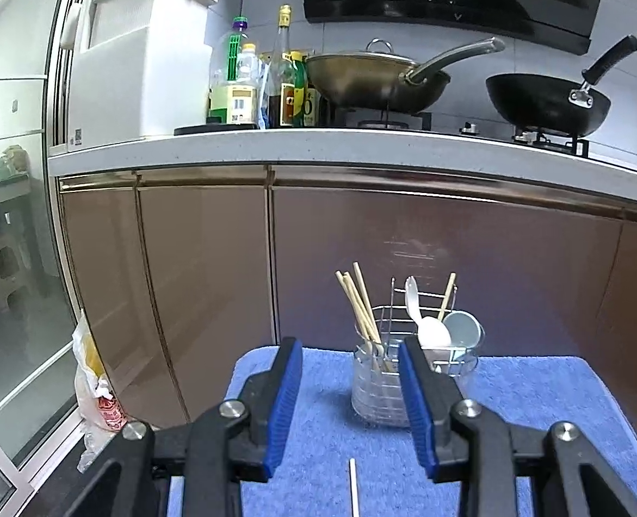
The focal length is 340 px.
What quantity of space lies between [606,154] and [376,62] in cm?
87.3

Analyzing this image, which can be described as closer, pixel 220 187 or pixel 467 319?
pixel 467 319

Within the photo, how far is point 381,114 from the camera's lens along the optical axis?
2.216 ft

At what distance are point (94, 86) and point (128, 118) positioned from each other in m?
0.135

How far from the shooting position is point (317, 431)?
37.2 centimetres

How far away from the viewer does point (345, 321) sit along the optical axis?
0.514 m

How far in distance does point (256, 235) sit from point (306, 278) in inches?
3.90

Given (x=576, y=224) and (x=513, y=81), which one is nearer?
(x=576, y=224)

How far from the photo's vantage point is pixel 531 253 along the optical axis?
0.415 m

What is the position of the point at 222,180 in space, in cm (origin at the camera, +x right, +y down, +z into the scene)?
(-14.6, -11.5, 47.9)

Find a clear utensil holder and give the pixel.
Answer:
[383, 388]

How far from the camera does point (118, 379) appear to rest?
725 mm

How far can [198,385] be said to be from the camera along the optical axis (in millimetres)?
646

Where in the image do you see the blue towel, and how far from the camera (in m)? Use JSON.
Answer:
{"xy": [545, 415], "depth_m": 0.344}

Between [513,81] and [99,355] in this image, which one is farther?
[99,355]

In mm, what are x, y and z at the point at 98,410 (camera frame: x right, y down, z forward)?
(-650, 433, 741)

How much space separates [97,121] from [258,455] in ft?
2.182

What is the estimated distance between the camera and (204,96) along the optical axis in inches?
24.99

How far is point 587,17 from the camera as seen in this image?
52.9 cm
